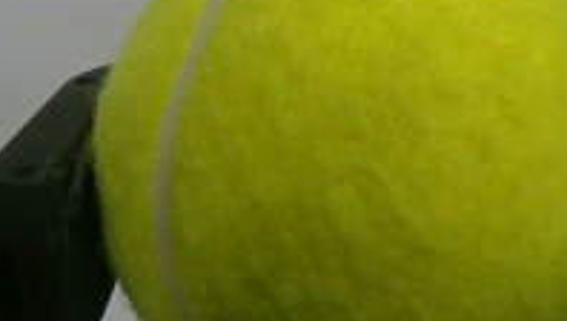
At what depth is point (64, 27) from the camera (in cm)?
22.4

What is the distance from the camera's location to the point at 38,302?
0.077 meters

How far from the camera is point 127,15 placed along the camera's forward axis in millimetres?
231

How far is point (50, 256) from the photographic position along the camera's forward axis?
0.241 ft

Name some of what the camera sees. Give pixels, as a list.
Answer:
- tennis ball [382,167]
